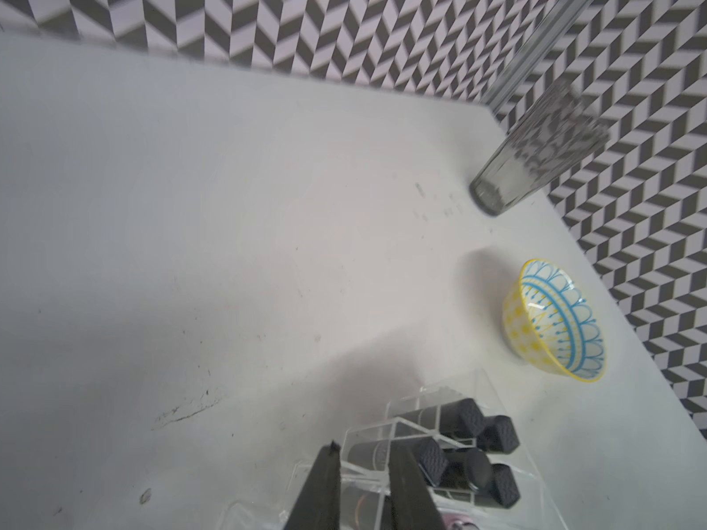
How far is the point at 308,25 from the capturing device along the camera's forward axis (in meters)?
0.352

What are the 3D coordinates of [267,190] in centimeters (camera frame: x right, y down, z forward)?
(-7.9, -6.3, 27.9)

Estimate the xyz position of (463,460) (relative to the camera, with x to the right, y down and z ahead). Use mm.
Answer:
(57, 96, 150)

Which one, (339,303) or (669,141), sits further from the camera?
(669,141)

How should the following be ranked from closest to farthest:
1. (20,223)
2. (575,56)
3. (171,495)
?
(171,495) < (20,223) < (575,56)

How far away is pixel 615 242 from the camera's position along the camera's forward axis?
0.529 m

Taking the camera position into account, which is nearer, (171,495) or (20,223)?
(171,495)

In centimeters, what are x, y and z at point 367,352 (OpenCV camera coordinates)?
(1.2, 6.9, 24.4)

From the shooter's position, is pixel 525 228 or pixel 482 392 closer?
pixel 482 392

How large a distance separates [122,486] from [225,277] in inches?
4.95

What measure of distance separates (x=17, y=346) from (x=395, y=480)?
0.684 ft

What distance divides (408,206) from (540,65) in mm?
439

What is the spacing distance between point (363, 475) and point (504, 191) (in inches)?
15.70

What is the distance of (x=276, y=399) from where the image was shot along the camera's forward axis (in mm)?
197

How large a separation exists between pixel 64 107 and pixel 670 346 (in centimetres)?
83.7

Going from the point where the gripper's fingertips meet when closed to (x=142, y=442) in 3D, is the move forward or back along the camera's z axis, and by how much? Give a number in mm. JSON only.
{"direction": "forward", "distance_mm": 66}

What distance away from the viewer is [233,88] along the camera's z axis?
327 millimetres

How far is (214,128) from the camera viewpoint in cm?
28.6

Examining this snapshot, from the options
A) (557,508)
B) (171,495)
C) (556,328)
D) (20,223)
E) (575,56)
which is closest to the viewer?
(171,495)

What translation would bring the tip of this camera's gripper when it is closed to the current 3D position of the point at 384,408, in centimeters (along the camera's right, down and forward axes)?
(2.4, 5.0, 13.5)

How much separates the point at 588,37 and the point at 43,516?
791mm

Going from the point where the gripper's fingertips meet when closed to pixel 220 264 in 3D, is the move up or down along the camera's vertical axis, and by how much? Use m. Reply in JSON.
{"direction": "up", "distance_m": 0.056}

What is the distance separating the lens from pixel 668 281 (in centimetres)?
48.7

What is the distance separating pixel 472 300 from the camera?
0.333 meters

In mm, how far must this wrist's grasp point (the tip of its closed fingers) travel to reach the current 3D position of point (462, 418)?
103

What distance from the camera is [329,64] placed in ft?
1.315

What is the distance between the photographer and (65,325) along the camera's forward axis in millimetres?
169
